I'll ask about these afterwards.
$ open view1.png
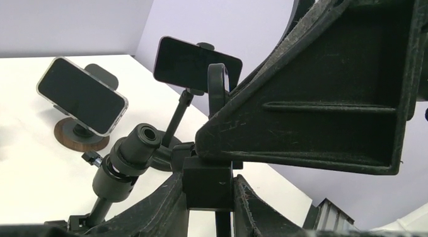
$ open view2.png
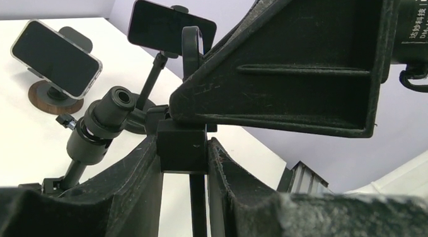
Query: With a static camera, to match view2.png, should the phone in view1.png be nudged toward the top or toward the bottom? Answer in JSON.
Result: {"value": "toward the top"}
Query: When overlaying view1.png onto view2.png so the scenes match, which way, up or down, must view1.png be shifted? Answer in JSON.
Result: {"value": "up"}
